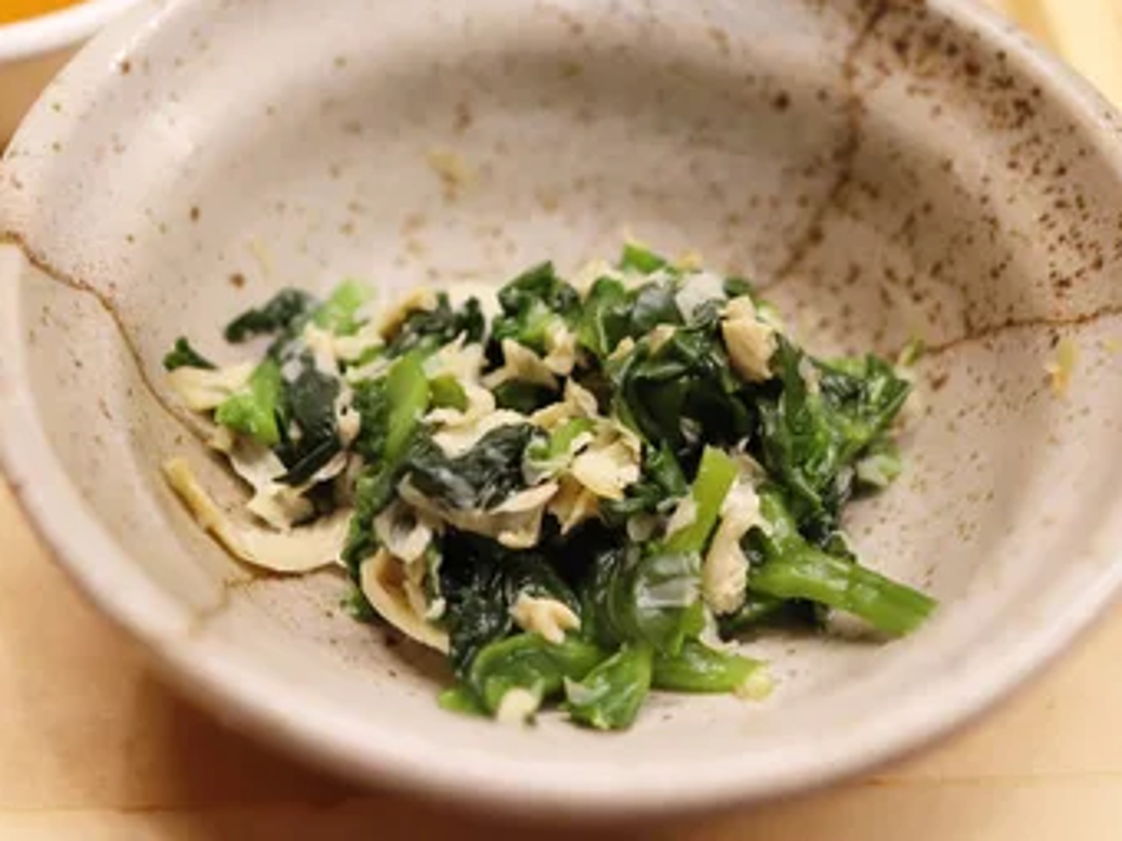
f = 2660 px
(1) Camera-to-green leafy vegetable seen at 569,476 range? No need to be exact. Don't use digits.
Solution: Two hundred forty-one millimetres
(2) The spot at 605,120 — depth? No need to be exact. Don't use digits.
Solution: Two hundred eighty-seven millimetres
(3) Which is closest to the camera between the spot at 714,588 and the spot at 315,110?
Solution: The spot at 714,588
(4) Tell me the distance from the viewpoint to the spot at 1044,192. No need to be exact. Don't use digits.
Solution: Two hundred fifty-three millimetres
